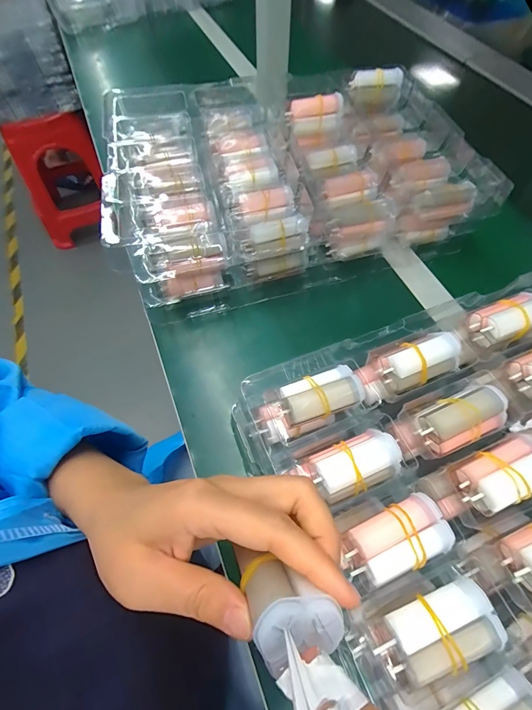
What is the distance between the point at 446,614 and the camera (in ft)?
0.644

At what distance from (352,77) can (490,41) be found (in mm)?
1104

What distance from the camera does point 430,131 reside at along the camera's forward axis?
0.423 m

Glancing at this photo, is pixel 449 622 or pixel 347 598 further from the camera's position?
pixel 449 622

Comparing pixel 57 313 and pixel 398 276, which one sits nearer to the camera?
pixel 398 276

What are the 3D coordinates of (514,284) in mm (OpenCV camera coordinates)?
(245, -69, 337)

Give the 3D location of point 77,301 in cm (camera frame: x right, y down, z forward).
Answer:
(-73.2, -20.5, 128.5)

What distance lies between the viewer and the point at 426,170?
39.8cm

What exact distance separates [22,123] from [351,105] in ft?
2.095

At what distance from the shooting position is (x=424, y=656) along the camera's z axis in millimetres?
183

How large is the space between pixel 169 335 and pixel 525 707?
0.365 meters

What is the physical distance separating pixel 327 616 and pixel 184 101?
0.508 meters

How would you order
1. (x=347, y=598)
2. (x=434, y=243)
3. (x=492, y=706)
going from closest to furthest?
1. (x=347, y=598)
2. (x=492, y=706)
3. (x=434, y=243)

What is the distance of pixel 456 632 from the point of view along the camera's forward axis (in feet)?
0.622

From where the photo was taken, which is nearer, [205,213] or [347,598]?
[347,598]

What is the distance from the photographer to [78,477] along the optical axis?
208 mm

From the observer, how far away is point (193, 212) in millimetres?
341

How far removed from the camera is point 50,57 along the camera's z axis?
54.4 cm

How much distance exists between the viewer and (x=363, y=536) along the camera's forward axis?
0.211m

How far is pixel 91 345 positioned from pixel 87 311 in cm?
19.0

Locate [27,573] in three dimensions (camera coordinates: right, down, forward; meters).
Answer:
(-0.118, 0.109, 0.161)

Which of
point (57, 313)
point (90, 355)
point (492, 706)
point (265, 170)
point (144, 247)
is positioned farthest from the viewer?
point (90, 355)

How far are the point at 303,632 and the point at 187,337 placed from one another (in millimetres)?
281
